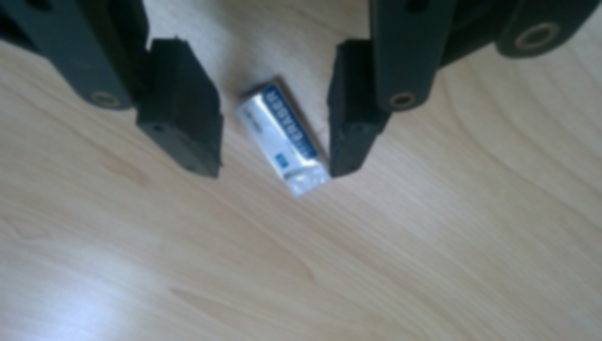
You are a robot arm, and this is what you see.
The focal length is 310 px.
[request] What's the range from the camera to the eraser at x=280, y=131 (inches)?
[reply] 4.5 in
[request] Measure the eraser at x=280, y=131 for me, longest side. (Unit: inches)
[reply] 1.5 in
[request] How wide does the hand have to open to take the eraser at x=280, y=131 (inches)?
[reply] 0.7 in
